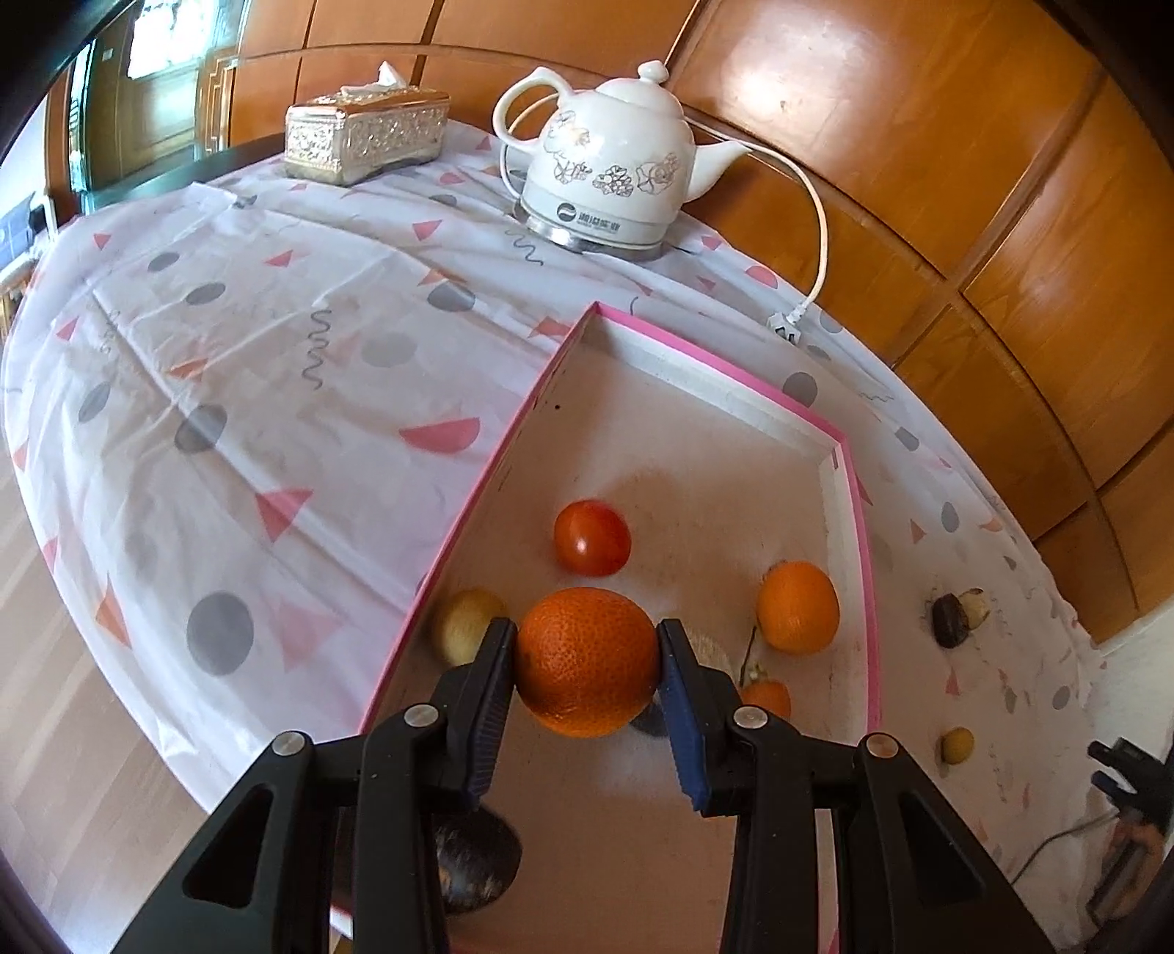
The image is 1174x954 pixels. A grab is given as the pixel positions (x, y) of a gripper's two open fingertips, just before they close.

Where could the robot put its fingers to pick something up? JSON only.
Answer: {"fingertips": [[529, 514], [640, 588]]}

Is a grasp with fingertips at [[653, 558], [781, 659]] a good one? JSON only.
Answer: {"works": false, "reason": "finger_hits_object"}

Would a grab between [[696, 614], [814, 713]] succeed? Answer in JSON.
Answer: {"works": false, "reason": "slips"}

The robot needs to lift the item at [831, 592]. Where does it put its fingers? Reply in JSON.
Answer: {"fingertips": [[767, 557], [782, 689]]}

